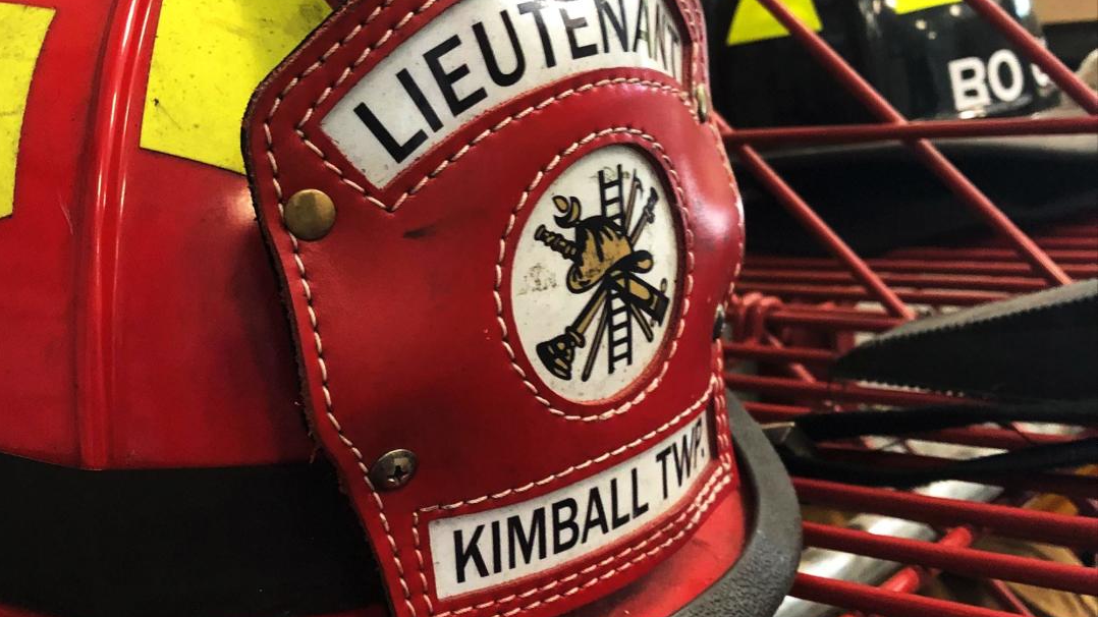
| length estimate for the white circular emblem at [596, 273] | 52 mm |
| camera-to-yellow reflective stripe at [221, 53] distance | 343 mm |
